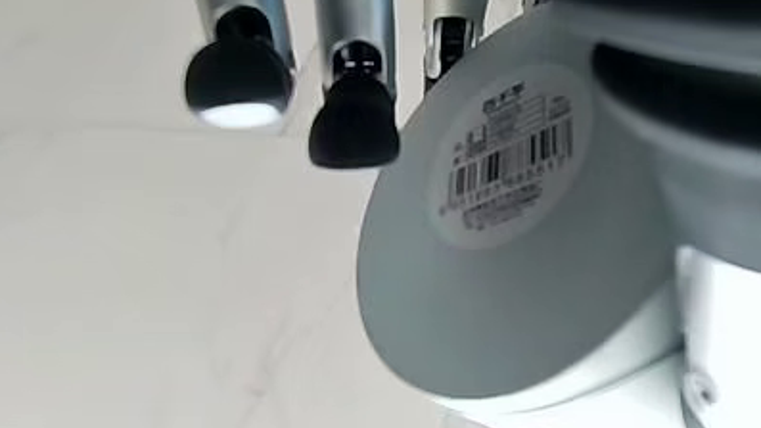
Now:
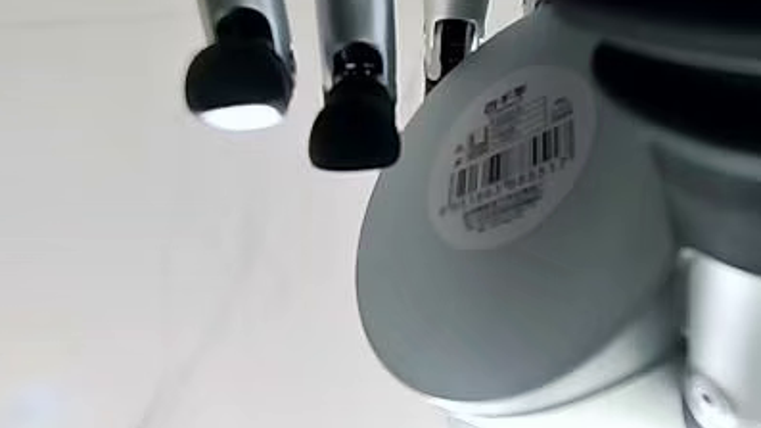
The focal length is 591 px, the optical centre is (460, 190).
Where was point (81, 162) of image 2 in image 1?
[126, 262]
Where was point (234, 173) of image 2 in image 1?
[275, 294]
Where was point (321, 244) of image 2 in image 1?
[348, 385]
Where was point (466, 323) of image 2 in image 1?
moved
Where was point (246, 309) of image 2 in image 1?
out of view
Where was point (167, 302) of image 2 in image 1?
out of view
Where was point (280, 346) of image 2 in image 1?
out of view
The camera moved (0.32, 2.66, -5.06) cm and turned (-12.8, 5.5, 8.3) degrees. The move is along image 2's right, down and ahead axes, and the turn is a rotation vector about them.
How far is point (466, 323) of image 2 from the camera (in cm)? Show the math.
Match in image 1: it moved, so can't triangulate
Depth by eye ~ 10.1 cm
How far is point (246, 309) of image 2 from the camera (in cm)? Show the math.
Match in image 1: out of view, so can't triangulate
Depth by eye ~ 80.1 cm
